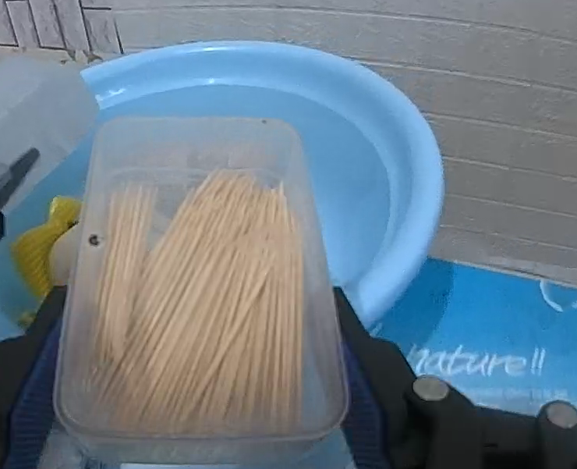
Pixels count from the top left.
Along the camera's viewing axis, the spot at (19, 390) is 7.2 centimetres out.
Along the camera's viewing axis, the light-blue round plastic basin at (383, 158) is 24.0 centimetres out.
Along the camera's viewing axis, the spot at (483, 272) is 27.8 centimetres out.
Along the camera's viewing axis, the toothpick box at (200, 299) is 10.9 centimetres out.
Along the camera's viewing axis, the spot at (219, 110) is 31.4 centimetres out.
